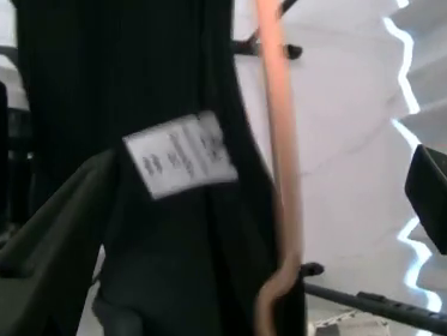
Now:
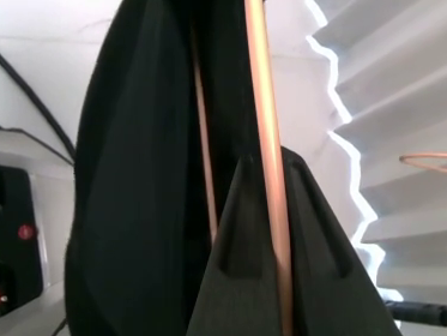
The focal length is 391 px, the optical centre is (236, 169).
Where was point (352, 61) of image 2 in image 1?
[429, 48]
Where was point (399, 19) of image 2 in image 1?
out of view
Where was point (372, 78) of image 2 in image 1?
out of view
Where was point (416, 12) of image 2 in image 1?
out of view
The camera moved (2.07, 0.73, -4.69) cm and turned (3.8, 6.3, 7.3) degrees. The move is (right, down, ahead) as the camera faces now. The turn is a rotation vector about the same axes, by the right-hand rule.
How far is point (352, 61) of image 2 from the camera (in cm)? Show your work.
Match in image 1: (429, 48)
Lens distortion: small
Corrected for the turn = (429, 48) rotated by (-3.8, -6.3, -7.3) degrees = (361, 61)
Disparity in x = 361 - 352 = 9 px, too small to triangulate
Depth by eye ≈ 151.2 cm
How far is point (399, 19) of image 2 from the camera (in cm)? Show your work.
Match in image 1: out of view, so can't triangulate
Depth by eye ≈ 130.2 cm
